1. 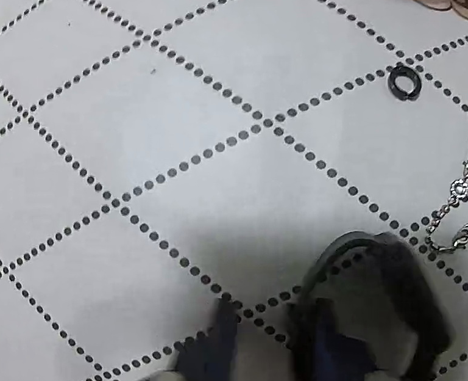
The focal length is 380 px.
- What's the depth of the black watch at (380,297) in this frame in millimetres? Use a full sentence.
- Measured from the camera, the black watch at (380,297) is 125 mm away.
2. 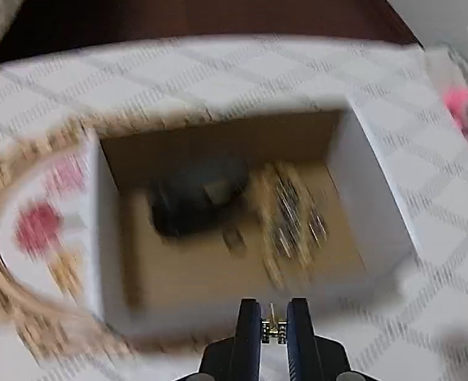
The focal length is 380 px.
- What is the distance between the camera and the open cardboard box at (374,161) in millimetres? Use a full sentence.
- The open cardboard box at (374,161) is at a depth of 232 mm.
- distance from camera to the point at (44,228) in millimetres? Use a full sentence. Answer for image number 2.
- The point at (44,228) lies at roughly 266 mm from the camera.
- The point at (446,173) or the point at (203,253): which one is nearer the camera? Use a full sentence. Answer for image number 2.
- In the comparison between the point at (446,173) and the point at (203,253), the closer to the camera is the point at (203,253).
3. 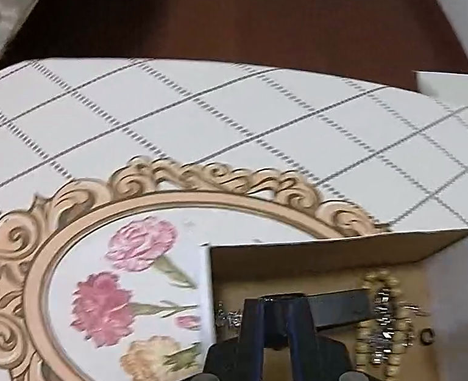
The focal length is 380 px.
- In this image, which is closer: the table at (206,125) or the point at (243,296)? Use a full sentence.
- In the comparison between the table at (206,125) and the point at (243,296), the closer to the camera is the point at (243,296).
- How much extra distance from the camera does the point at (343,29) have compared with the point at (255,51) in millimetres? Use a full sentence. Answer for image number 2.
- The point at (343,29) is farther from the camera than the point at (255,51) by 838 mm.
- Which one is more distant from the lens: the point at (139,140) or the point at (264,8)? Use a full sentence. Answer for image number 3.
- Seen from the camera, of the point at (139,140) and the point at (264,8) the further one is the point at (264,8).
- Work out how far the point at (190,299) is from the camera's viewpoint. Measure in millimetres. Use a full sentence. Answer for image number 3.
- From where the picture was taken, the point at (190,299) is about 241 mm away.
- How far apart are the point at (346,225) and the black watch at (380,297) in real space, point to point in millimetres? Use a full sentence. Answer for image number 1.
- As the crow flies, the point at (346,225) to the black watch at (380,297) is 30 mm.
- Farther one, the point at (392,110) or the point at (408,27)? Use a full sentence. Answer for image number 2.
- Of the point at (392,110) and the point at (408,27), the more distant from the viewpoint is the point at (408,27).
